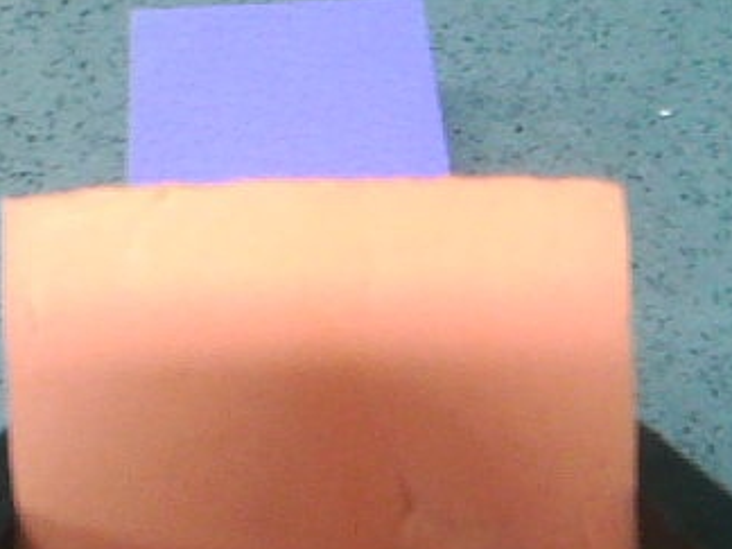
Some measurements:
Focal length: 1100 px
Which is farther from the spot the photo was taken from, the surface at (412, 7) or the surface at (59, 5)? Tell me briefly.
The surface at (59, 5) sits farther back.
Say which is nearer to the lens: the surface at (692, 364) or the surface at (114, 391). Tell me briefly.
The surface at (114, 391) is closest.
Ranking the surface at (511, 71) and the surface at (407, 84) by distance from the camera, which comes out farther? Tell me briefly.
The farther one is the surface at (511, 71).
I want to know how far the surface at (389, 328) is from the camera. In m, please. Tell me briefly.
Roughly 0.096m from the viewpoint.
